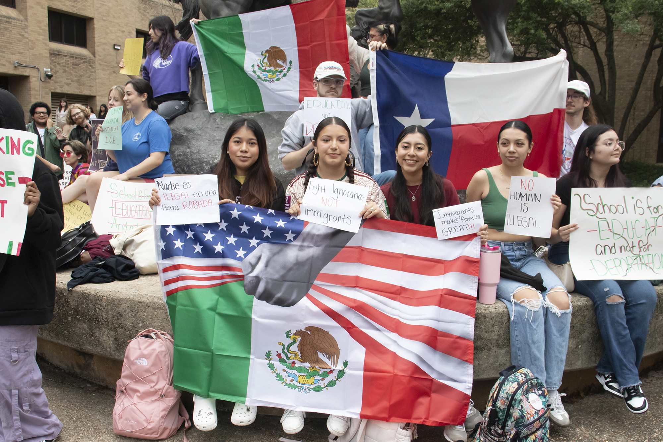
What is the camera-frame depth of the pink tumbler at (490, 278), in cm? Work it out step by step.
Edges: (491, 246), (487, 304)
Physical size across the line of sight ≈ 33.7 cm
Size in the image = √((491 − 487)² + (304 − 246)²) = 58 px
Focal length ≈ 510 px
Depth = focal length × physical size / size in the image = 510 × 33.7 / 58 = 296.3 cm
